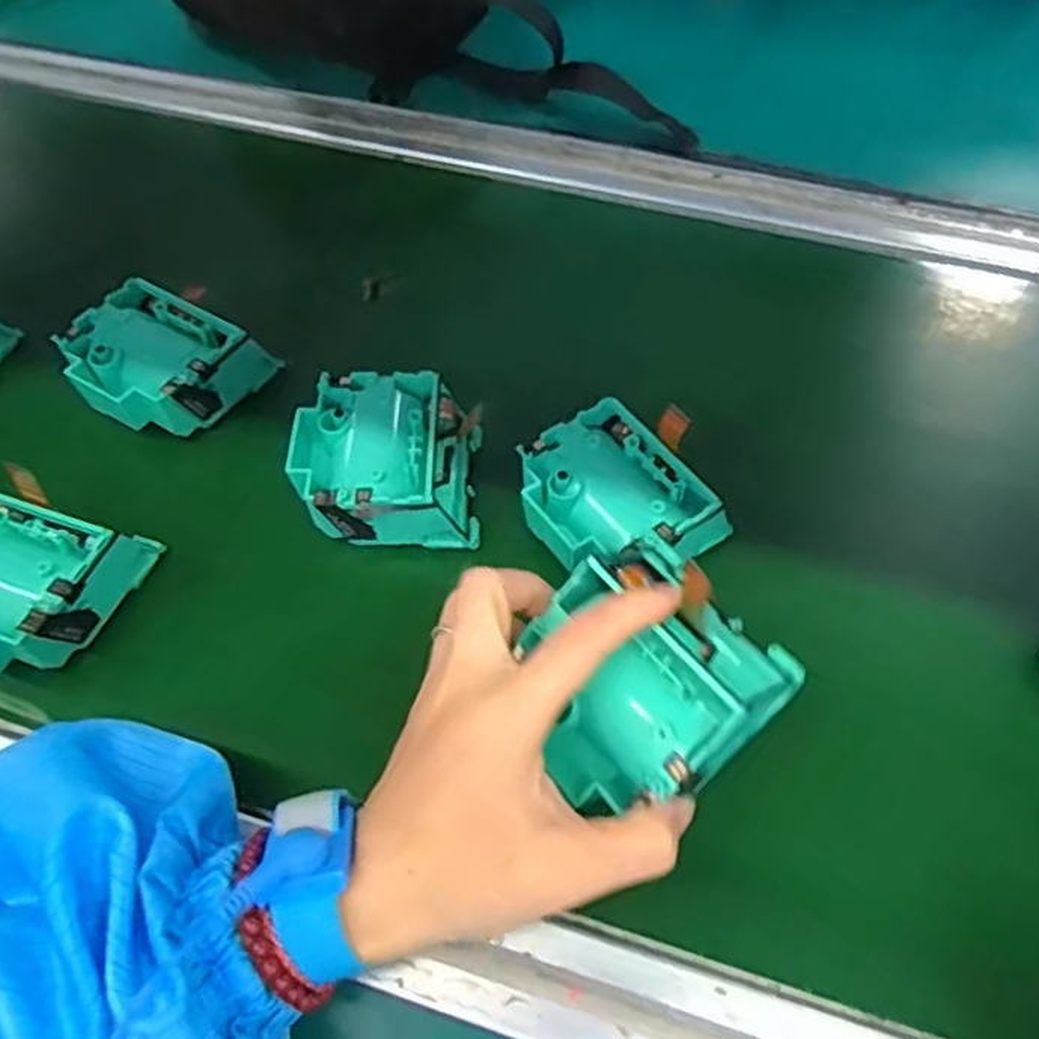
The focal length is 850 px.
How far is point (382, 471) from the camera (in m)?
0.365
